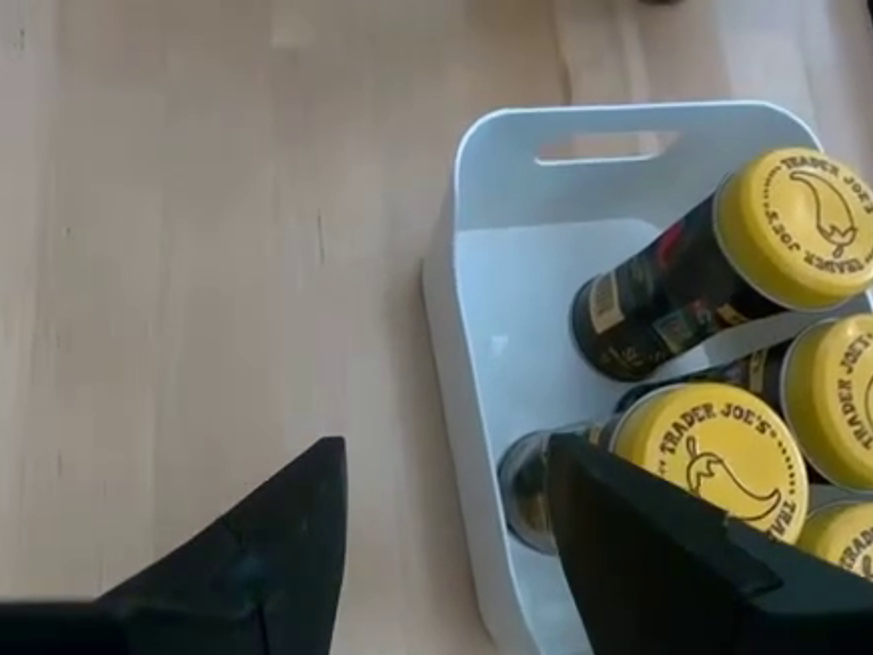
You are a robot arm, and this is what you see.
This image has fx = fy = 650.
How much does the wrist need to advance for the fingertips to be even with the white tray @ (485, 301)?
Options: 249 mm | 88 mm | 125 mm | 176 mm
176 mm
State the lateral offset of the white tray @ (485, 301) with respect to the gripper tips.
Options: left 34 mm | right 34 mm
right 34 mm
